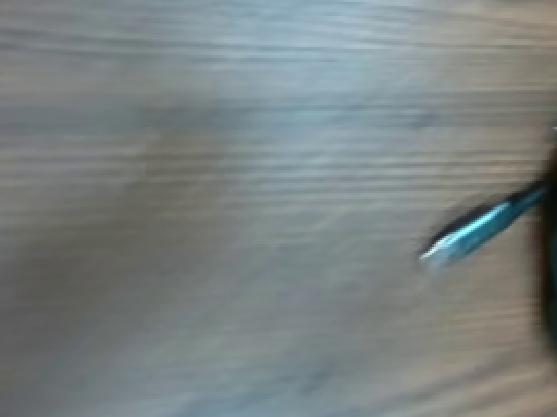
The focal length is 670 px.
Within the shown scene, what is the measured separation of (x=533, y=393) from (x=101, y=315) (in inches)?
5.83

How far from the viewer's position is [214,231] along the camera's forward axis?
0.210m

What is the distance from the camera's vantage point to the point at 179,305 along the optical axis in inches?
8.33

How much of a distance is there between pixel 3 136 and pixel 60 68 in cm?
2.4

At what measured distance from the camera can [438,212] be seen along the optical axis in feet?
0.712

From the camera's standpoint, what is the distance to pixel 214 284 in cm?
21.2

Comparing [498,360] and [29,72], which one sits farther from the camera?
[498,360]

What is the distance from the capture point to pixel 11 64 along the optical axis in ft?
0.656

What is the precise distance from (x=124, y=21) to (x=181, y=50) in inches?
0.66

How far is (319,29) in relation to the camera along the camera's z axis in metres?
0.207

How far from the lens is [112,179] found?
0.206m

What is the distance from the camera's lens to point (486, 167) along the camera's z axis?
217 mm

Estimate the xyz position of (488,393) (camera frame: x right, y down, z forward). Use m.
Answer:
(0.074, 0.066, 0.226)

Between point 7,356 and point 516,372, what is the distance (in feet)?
0.535

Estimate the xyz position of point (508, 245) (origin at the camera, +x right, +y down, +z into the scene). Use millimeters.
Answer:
(79, 13, 221)

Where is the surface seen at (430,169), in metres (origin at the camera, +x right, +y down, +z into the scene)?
(0.050, -0.013, 0.215)

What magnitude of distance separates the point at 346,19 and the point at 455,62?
0.038m

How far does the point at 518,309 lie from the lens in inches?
8.81

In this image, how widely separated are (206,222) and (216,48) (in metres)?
0.052

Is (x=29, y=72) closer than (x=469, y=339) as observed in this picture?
Yes
